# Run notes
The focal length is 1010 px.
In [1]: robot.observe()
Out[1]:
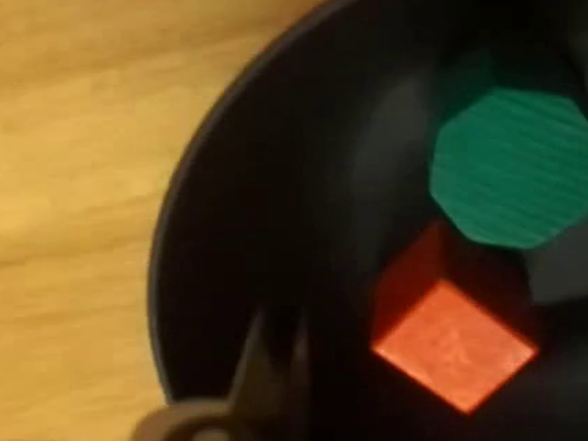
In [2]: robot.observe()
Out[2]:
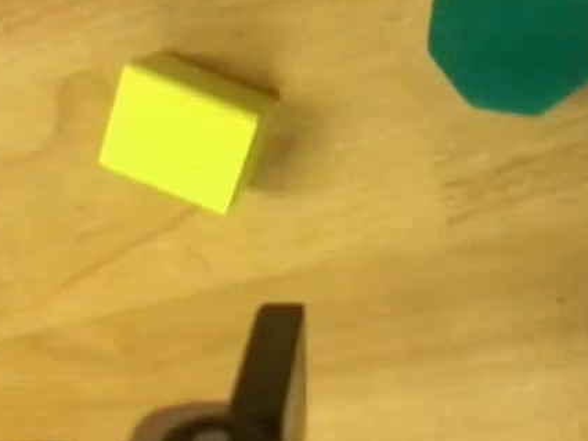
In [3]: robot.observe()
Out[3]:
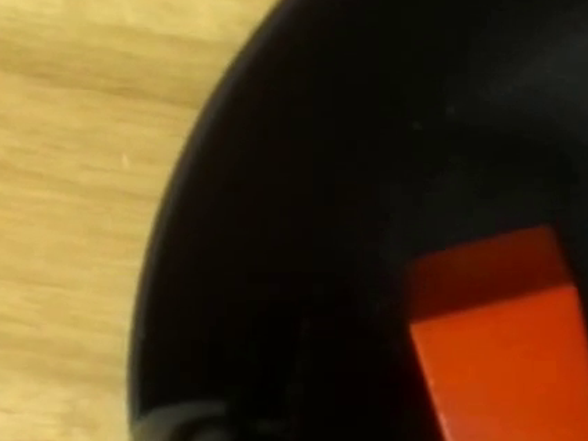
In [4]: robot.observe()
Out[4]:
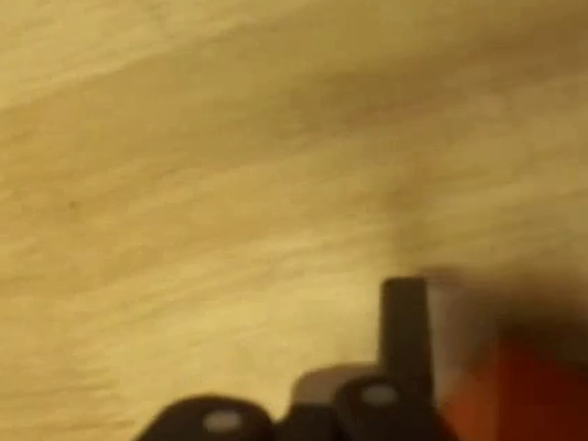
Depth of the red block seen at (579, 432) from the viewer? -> Maybe 0.162 m.
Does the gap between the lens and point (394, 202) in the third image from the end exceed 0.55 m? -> no
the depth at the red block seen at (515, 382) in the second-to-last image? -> Around 0.165 m.
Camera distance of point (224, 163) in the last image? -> Approximately 0.174 m.
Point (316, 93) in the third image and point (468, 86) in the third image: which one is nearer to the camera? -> Going with point (316, 93) in the third image.
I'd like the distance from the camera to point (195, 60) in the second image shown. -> Roughly 0.268 m from the viewpoint.
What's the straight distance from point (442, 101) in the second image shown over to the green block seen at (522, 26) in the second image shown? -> Just about 0.053 m.
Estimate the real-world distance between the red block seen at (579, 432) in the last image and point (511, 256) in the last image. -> Looks like 0.031 m.
